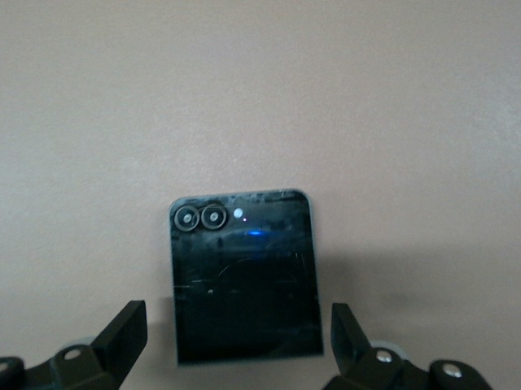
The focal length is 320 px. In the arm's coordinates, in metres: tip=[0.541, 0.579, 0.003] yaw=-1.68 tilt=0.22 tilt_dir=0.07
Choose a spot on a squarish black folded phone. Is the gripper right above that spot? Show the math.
Squarish black folded phone: at (245, 284)
Going straight down, the gripper lands at: (241, 310)
Error right in the picture: about 0.003 m
Error up in the picture: about 0.013 m
Picture right, in the arm's axes = (cos(yaw), sin(yaw)) = (cos(-1.68), sin(-1.68)) = (-0.109, -0.994)
Picture up, in the arm's axes = (-sin(yaw), cos(yaw)) = (0.994, -0.109)
Move = error right * picture right + error up * picture up = 0.003 * (-0.109, -0.994) + 0.013 * (0.994, -0.109) = (0.013, -0.004) m
Goal = tip + move = (0.541, 0.579) + (0.013, -0.004) = (0.554, 0.575) m
Distance to move = sqrt(0.013^2 + (-0.004)^2) = 0.014 m
Lined up (within 0.02 m)? 0.014 < 0.02, so yes
